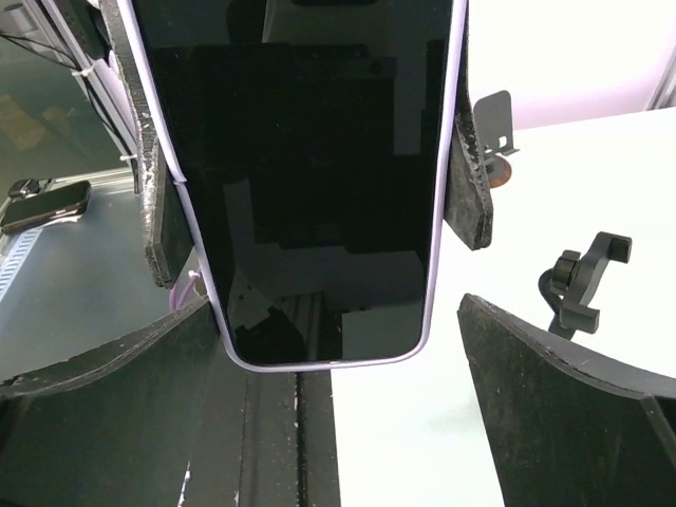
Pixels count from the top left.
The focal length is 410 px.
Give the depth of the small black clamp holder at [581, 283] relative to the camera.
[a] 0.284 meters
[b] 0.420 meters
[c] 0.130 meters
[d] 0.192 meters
[a] 0.284 meters
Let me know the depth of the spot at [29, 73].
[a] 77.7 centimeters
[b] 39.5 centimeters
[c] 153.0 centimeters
[a] 77.7 centimeters
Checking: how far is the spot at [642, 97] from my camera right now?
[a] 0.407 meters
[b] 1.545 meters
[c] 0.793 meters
[c] 0.793 meters
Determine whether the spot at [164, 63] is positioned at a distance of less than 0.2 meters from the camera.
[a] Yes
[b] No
[a] Yes
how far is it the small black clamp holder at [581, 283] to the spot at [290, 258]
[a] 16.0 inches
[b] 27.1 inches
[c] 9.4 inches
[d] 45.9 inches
[c] 9.4 inches
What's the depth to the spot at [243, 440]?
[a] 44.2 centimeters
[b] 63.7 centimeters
[a] 44.2 centimeters
